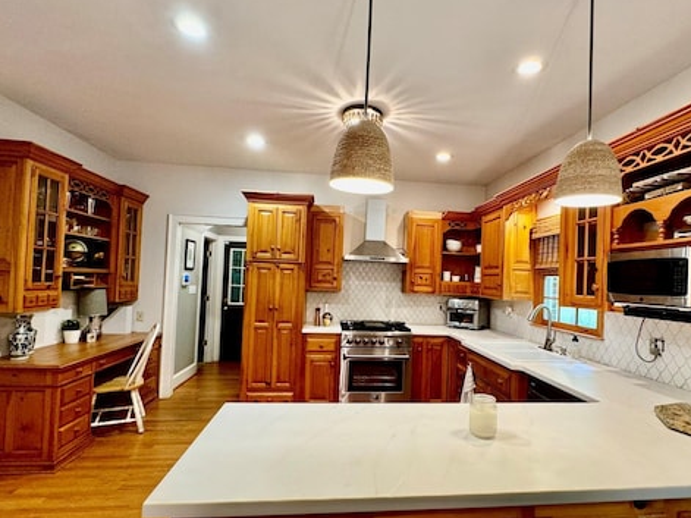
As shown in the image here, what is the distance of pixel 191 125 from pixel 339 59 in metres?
1.79

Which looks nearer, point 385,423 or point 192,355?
point 385,423

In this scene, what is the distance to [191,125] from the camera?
3.56m

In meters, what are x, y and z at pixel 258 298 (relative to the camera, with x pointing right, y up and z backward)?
(-0.93, -0.44, -4.28)

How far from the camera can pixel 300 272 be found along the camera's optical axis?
4.33 metres

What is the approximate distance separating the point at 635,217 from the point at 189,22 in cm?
276

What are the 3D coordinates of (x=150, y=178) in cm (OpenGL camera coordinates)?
(-231, 95, -485)

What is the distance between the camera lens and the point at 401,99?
2.79 meters

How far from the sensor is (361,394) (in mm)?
4132

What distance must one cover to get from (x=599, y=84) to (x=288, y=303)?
3.36 m

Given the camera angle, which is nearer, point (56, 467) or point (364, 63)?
point (364, 63)

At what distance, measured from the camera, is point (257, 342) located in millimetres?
4242

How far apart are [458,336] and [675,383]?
2.04 meters

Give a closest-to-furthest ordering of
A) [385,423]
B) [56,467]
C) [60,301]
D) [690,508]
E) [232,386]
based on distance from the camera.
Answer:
[690,508] → [385,423] → [56,467] → [60,301] → [232,386]

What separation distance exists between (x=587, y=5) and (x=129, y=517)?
3.81m

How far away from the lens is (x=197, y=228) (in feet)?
18.8

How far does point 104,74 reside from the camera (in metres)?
2.76

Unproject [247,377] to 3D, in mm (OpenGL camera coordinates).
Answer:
(-1039, -1290, -4193)

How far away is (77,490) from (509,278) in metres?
3.92

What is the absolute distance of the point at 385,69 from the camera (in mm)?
2419

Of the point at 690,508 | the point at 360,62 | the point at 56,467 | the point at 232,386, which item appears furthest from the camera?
the point at 232,386

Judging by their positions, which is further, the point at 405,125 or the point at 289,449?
the point at 405,125

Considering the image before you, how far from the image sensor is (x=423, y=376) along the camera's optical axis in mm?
4233
